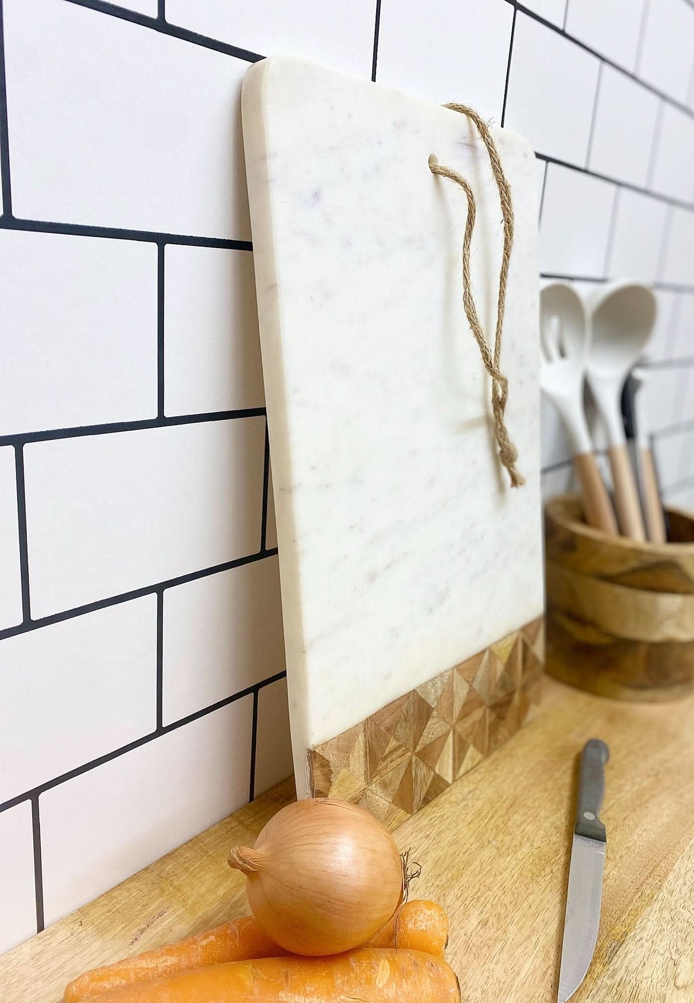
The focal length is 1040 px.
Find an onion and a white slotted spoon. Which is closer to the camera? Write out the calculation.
Onion: pixel (321, 876), depth ≈ 46.1 cm
White slotted spoon: pixel (570, 390), depth ≈ 77.1 cm
Compare the depths: 46.1 < 77.1
Closer: onion
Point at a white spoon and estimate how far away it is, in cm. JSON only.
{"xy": [610, 376], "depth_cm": 81.8}
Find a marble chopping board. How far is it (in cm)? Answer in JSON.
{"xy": [393, 430], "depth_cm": 56.2}
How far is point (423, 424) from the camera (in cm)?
58.0
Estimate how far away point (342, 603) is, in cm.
54.6
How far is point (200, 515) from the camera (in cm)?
54.2
